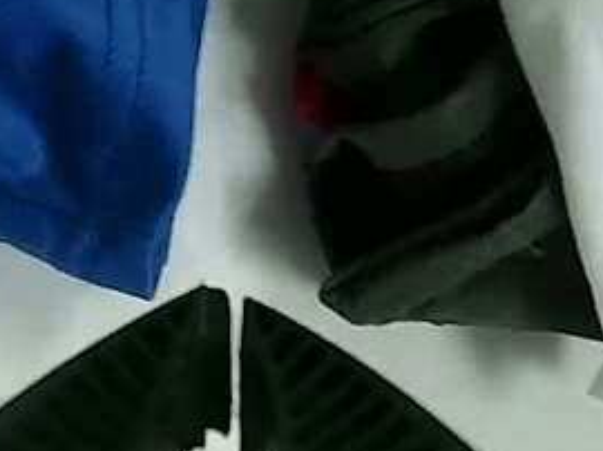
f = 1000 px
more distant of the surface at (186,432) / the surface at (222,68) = The surface at (222,68).
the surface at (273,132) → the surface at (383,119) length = 0.04 m.
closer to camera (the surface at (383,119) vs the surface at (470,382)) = The surface at (383,119).
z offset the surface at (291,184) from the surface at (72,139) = 0.04 m.
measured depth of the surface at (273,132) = 0.22 m.
